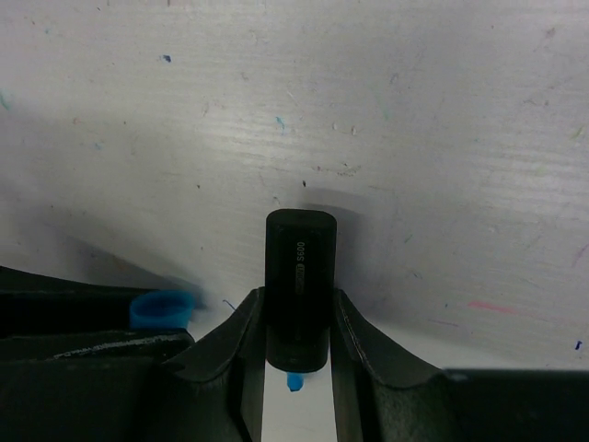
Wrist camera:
Please give distance of the blue cap at (162, 308) from the black marker at (299, 235). (in m) Round it. Answer in JSON. Answer: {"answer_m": 0.08}
Could you tell me whether the black marker would fit into a gap 0.01 m wide? Answer in JSON. Answer: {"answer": false}
Depth reading at the blue cap at (162, 308)? (in m) Round it. Answer in JSON. Answer: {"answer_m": 0.17}
I'm curious how long the blue cap at (162, 308) is. (in m) Round it. Answer in JSON. Answer: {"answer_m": 0.03}
